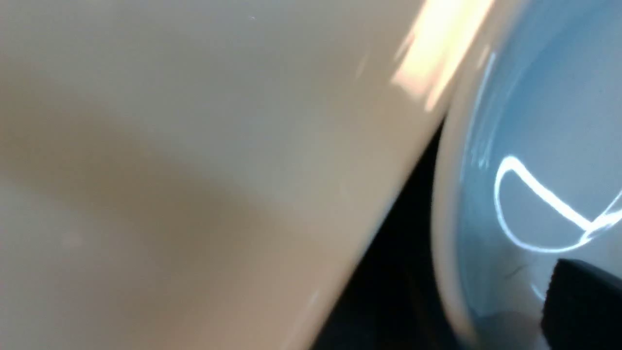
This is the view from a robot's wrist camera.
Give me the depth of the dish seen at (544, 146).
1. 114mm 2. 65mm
1
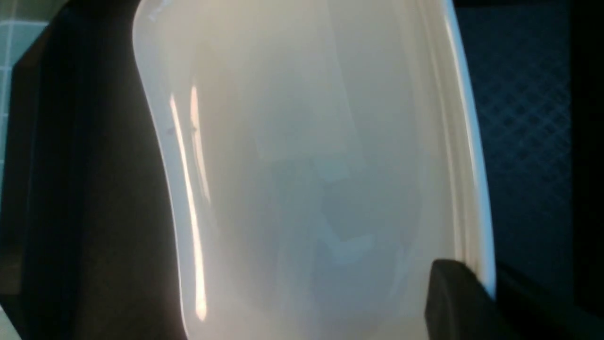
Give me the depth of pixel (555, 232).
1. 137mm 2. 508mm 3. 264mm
3
